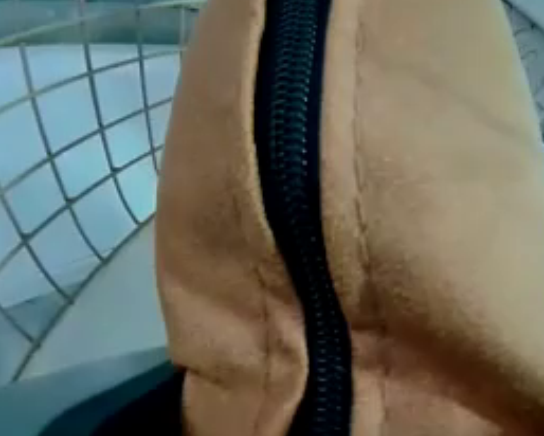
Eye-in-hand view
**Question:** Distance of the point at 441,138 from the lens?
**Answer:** I'd estimate 5.7 centimetres.

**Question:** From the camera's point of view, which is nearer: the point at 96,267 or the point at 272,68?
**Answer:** It looks like the point at 272,68 is nearer.

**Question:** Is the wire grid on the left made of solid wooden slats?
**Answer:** No, it's thin wires with open gaps.

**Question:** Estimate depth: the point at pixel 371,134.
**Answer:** About 6.1 centimetres from the camera.

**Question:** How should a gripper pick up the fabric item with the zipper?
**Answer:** Pinch a fold of the soft fabric beside the zipper, and keep the zipper teeth from snagging.

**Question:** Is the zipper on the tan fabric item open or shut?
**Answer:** It's shut.

